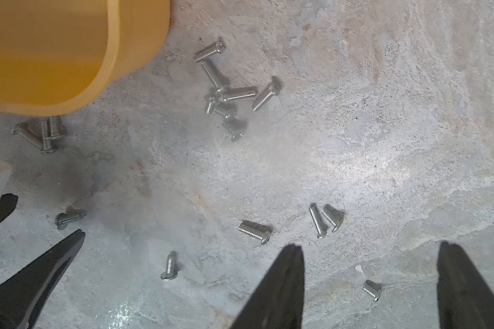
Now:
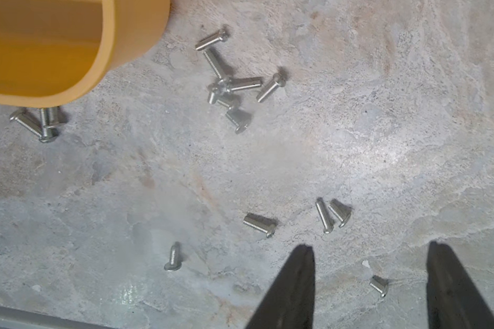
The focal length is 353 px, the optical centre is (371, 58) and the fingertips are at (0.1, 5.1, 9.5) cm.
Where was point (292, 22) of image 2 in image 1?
[286, 34]
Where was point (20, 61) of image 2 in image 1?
[25, 74]
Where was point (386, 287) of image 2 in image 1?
[379, 291]
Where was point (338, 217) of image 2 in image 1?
[331, 222]
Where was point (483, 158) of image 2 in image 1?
[469, 161]
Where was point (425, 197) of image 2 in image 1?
[415, 200]
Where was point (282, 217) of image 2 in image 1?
[277, 224]
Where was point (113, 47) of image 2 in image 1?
[118, 55]
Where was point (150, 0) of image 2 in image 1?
[152, 13]
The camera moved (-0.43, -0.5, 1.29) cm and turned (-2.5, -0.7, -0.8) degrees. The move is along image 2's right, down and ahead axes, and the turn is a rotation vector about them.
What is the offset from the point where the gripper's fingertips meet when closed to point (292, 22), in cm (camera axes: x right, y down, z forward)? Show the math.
Match in image 1: (286, 34)
Lens distortion: small
Without the rotation = (286, 34) rotated by (2.5, 0.7, 0.8) degrees = (291, 17)
Disparity in y = 17 − 22 = -5 px, too small to triangulate
Estimated depth ≈ 22.6 cm
Right of the camera = (x − centre x) × depth / focal length = (292 − 371) × 22.6 / 353 = -5.1 cm
Down from the camera = (y − centre y) × depth / focal length = (22 − 58) × 22.6 / 353 = -2.3 cm
Offset = (right, down, depth) − fingertips = (-5.1, -2.3, 22.6) − (0.1, 5.1, 9.5) = (-5.2, -7.4, 13.1) cm
Between the fingers? no
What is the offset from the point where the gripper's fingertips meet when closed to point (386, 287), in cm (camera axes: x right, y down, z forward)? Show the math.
Match in image 1: (379, 291)
Lens distortion: small
Without the rotation = (379, 291) rotated by (2.5, 0.7, 0.8) degrees = (380, 270)
Disparity in y = 270 − 287 = -17 px
Pixels from centre = 270 − 58 = 212 px
Depth = (focal length × move down − pixels from centre × move ahead) / disparity = (353 × (-0.5) − 212 × 1.29) / (-17) = (-176.5 − 273.48) / (-17) = -449.98 / (-17) = 26.5 cm
Right of the camera ≈ 1.2 cm
Down from the camera ≈ 16.0 cm
Offset = (right, down, depth) − fingertips = (1.2, 16.0, 26.5) − (0.1, 5.1, 9.5) = (1.1, 10.9, 17.0) cm
Between the fingers? no
